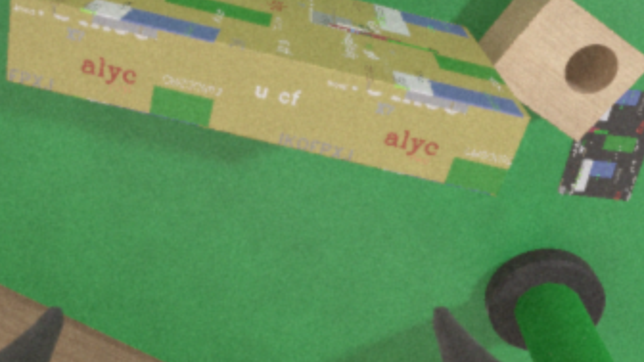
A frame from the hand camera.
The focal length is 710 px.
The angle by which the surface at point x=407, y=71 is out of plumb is 0 degrees.
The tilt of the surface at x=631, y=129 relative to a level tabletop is 0 degrees.
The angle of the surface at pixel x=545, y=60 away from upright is 90 degrees.
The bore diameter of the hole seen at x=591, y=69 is 3 cm.
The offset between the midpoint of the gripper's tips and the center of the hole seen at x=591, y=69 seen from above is 19 cm.
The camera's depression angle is 64 degrees.
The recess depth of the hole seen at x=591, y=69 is 4 cm.
